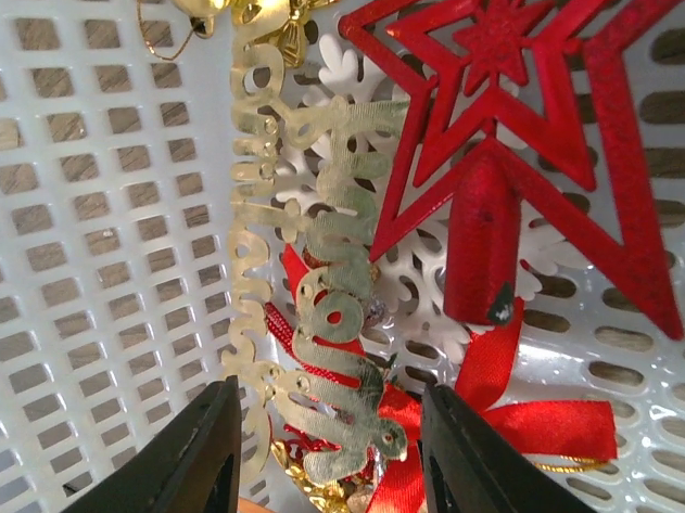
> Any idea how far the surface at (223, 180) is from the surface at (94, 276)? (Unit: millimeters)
47 mm
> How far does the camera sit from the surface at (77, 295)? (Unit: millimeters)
117 mm
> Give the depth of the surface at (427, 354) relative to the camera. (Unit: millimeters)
123 mm
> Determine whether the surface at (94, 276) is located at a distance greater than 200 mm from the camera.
no
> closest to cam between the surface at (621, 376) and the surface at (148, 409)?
the surface at (621, 376)
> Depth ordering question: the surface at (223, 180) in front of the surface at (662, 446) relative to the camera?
no
